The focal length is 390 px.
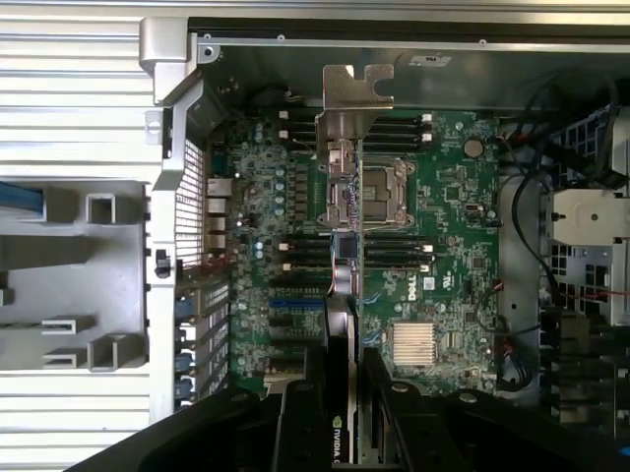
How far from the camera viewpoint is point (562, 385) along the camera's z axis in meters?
0.340

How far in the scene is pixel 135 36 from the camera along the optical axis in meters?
0.430

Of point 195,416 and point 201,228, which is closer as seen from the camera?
point 195,416

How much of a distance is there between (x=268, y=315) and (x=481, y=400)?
31.5 cm

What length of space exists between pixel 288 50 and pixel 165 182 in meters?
0.126

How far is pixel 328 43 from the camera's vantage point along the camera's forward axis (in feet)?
0.863

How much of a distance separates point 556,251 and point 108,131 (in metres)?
0.504

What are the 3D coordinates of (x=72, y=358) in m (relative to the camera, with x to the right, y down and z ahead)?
(-0.253, 0.123, 0.400)

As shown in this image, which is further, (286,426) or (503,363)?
(503,363)

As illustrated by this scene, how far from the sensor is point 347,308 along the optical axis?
0.165 meters

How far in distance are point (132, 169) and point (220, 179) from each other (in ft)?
0.402

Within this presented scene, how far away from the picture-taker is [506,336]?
413 mm

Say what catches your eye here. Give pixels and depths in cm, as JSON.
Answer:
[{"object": "ribbed silver worktop", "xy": [80, 59], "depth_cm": 42.9}]

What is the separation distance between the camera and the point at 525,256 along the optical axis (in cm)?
42.2

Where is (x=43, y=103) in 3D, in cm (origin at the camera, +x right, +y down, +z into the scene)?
(-30.3, -15.2, 42.9)

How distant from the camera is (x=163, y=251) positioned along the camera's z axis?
0.261 m

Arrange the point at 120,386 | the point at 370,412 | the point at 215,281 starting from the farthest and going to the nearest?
1. the point at 120,386
2. the point at 215,281
3. the point at 370,412

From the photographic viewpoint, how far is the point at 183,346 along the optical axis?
0.292 meters
